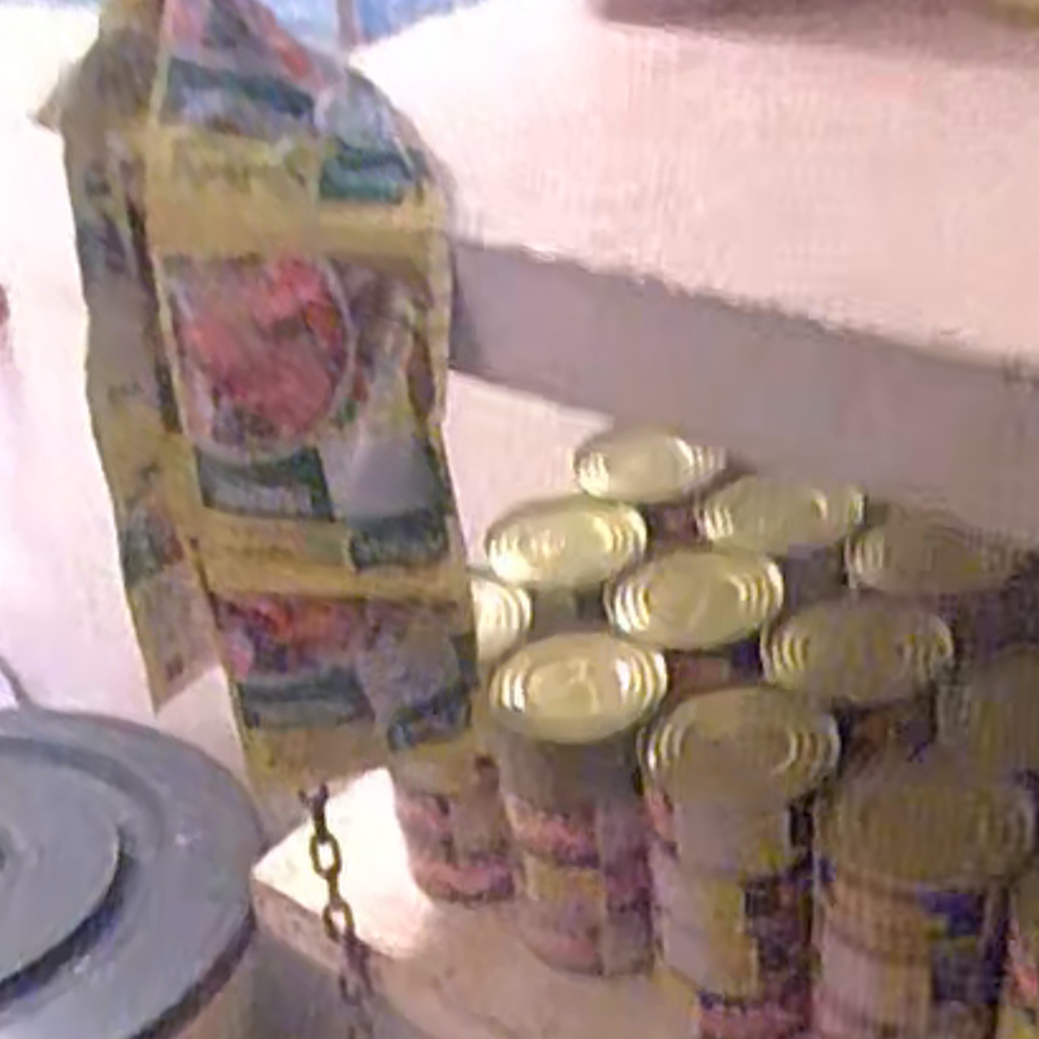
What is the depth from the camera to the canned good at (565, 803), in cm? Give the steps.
Edges: (576, 630), (576, 973)
Physical size parallel to the image plane ~ 12.7 cm
Size in pixels = 973 - 630 = 343 px
Focal length ~ 1520 px
Distance = focal length * physical size / size in pixels = 1520 * 12.7 / 343 = 56.3 cm
